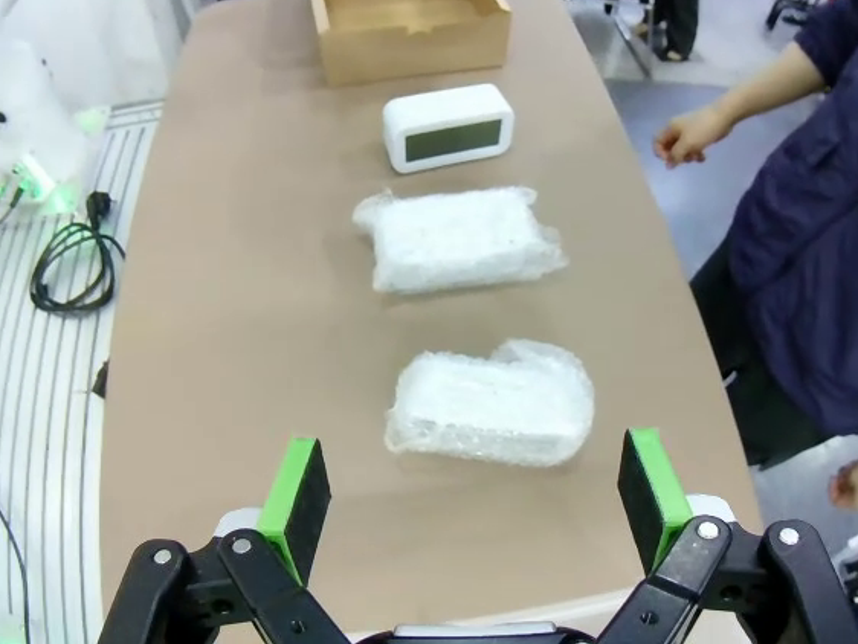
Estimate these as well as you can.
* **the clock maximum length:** 14cm
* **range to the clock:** 56cm
